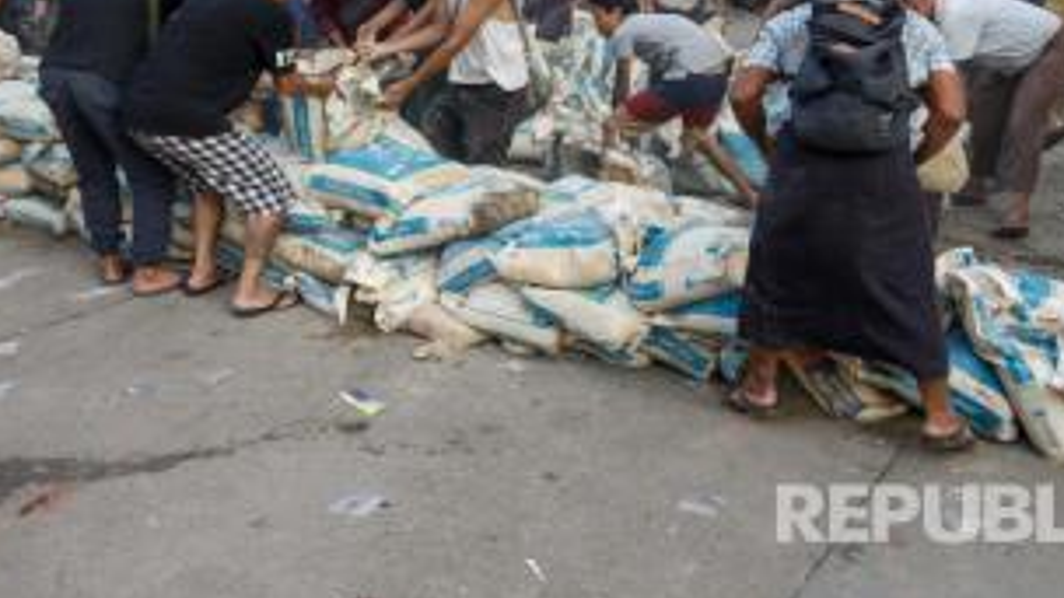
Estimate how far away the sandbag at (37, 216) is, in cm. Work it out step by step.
Opposite edges: (3, 205), (71, 227)
Physical size: about 32.0 cm
Apparent size = sqrt((71 - 3)^2 + (227 - 205)^2) = 71 px
Focal length: about 1090 px
Depth = focal length * physical size / apparent size = 1090 * 32.0 / 71 = 491.3 cm
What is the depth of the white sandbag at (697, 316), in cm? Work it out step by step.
Opposite edges: (654, 317), (739, 317)
Physical size: about 27.4 cm
Apparent size = 739 - 654 = 85 px
Depth = focal length * physical size / apparent size = 1090 * 27.4 / 85 = 351.4 cm
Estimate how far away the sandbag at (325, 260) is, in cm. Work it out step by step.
Opposite edges: (280, 235), (354, 260)
Physical size: about 29.8 cm
Apparent size = sqrt((354 - 280)^2 + (260 - 235)^2) = 78 px
Depth = focal length * physical size / apparent size = 1090 * 29.8 / 78 = 416.4 cm
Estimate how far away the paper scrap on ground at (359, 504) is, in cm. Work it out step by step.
Opposite edges: (330, 506), (388, 506)
Physical size: about 15.1 cm
Apparent size = 388 - 330 = 58 px
Depth = focal length * physical size / apparent size = 1090 * 15.1 / 58 = 283.8 cm
